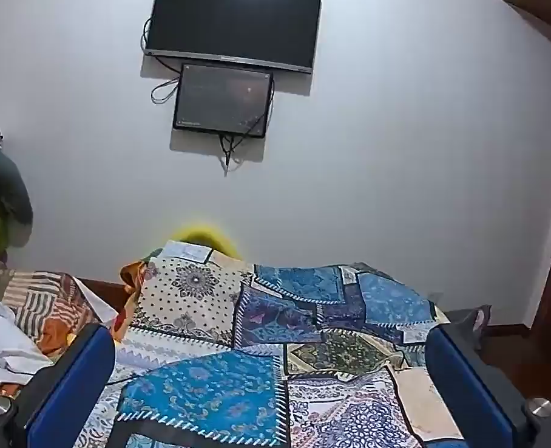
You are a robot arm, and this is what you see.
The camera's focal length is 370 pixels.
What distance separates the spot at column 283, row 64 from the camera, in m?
1.503 m

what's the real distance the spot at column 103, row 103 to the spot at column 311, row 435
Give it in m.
1.595 m

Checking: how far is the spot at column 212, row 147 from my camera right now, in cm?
161.4 cm

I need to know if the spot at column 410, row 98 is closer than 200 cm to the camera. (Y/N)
Y

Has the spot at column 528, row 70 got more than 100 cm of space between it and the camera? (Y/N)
Y

